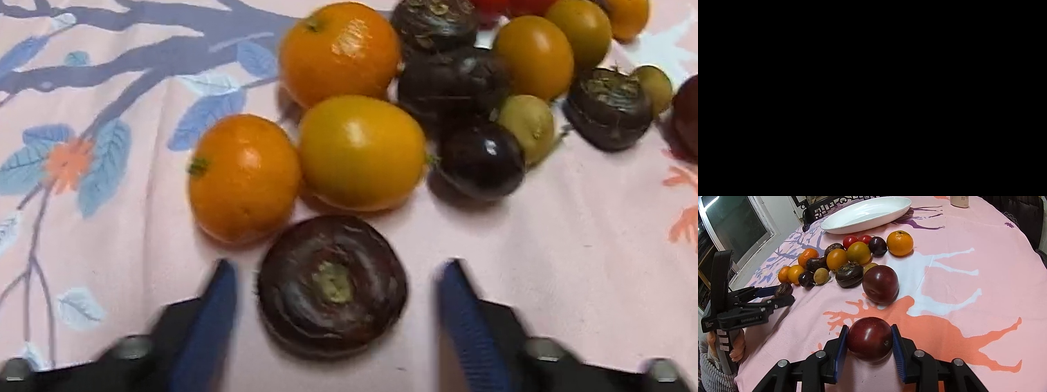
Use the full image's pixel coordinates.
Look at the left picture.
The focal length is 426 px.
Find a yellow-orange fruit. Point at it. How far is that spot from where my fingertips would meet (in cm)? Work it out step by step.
Where the fingertips would meet: at (336, 267), depth ≈ 13.1 cm
Yellow-orange fruit: at (361, 153), depth ≈ 12.1 cm
Forward = object depth - fingertip depth = 12.1 - 13.1 = -1.0 cm
Right of the fingertips ≈ 0.7 cm
Down from the fingertips ≈ -3.6 cm
Total distance = √(forward² + right² + down²) = √((-1.0)² + 0.7² + (-3.6)²) = 3.8 cm
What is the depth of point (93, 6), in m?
0.212
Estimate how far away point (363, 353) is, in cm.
11.1
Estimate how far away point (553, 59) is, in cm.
14.9
